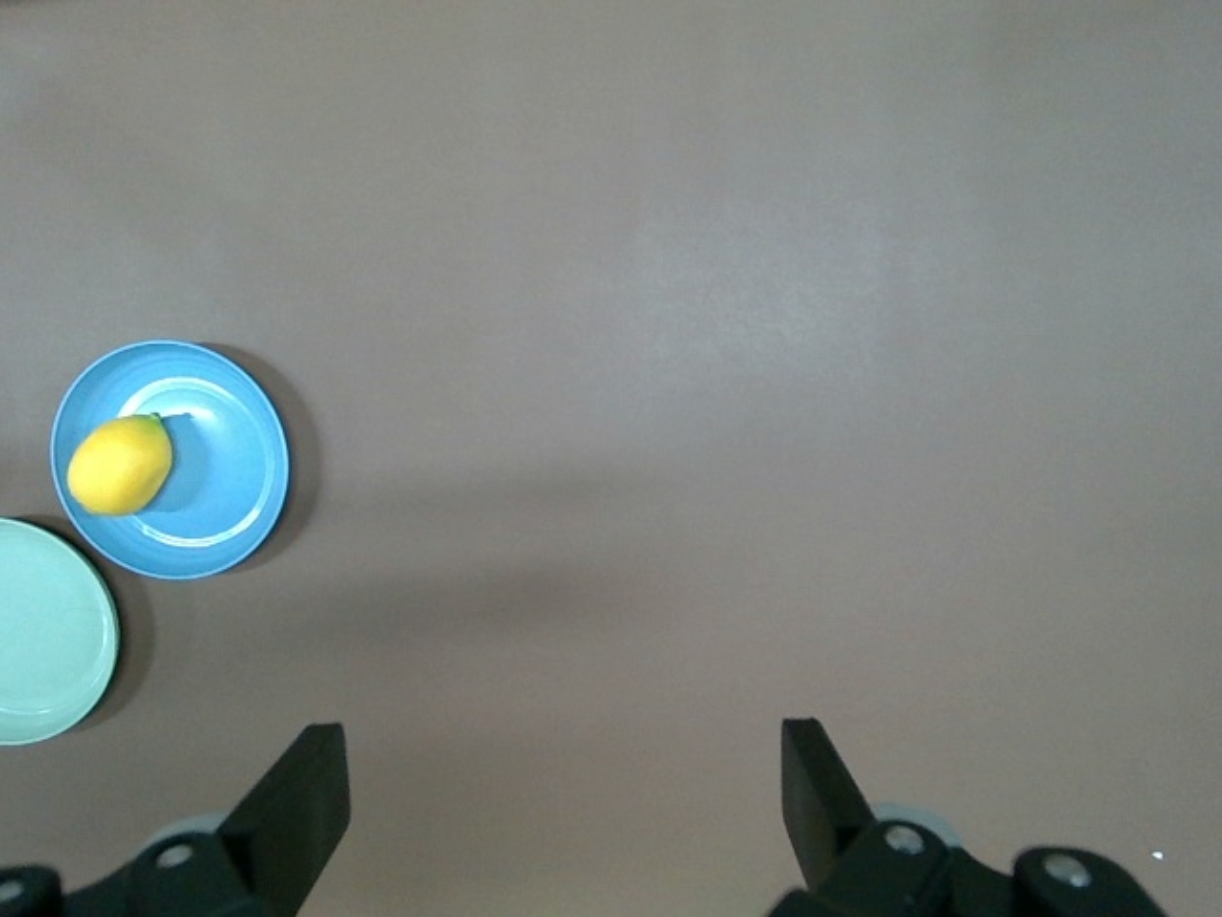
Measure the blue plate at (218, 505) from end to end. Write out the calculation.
Actual size ~ 20.1 cm
Opposite edges: (169, 341), (169, 577)
Apparent size = 577 - 341 = 236 px
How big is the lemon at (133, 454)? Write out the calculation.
Actual size ~ 8.6 cm
Opposite edges: (83, 505), (164, 424)
Apparent size = sqrt((164 - 83)**2 + (505 - 424)**2) = 115 px
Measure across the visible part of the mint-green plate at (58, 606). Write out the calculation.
Actual size ~ 17.1 cm
Opposite edges: (59, 539), (59, 732)
Apparent size = 732 - 539 = 193 px
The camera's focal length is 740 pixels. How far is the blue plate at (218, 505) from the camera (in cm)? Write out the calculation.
Depth = focal length * actual size / apparent size = 740 * 20.1 / 236 = 63.0 cm
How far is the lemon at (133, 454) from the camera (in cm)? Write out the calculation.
Depth = focal length * actual size / apparent size = 740 * 8.6 / 115 = 55.3 cm
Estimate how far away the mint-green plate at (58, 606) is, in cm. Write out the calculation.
Depth = focal length * actual size / apparent size = 740 * 17.1 / 193 = 65.6 cm
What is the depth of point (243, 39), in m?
0.591
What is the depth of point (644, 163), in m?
0.591
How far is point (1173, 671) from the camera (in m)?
0.621
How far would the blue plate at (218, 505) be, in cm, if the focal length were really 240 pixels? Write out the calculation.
Depth = focal length * actual size / apparent size = 240 * 20.1 / 236 = 20.4 cm
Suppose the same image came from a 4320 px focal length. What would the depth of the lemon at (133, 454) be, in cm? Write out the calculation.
Depth = focal length * actual size / apparent size = 4320 * 8.6 / 115 = 323.1 cm
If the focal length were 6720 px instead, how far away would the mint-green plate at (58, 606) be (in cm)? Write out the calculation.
Depth = focal length * actual size / apparent size = 6720 * 17.1 / 193 = 595.4 cm
